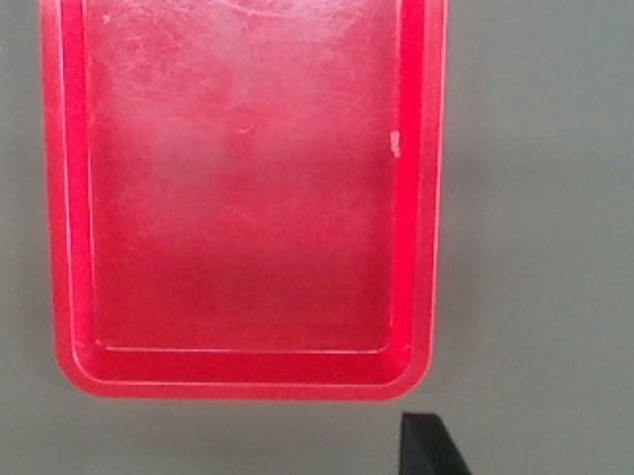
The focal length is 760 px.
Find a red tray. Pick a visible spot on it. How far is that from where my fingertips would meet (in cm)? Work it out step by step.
Where the fingertips would meet: at (184, 428), depth: about 16.4 cm
Red tray: at (65, 167), depth: about 52.1 cm
Forward = object depth - fingertip depth = 52.1 - 16.4 = 35.7 cm
Right of the fingertips: about -10.5 cm
Down from the fingertips: about -4.9 cm
Distance = sqrt(forward^2 + right^2 + down^2) = sqrt(35.7^2 + (-10.5)^2 + (-4.9)^2) = 37.5 cm
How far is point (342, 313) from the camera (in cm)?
55.5
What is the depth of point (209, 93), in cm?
53.2
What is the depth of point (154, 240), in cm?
55.1
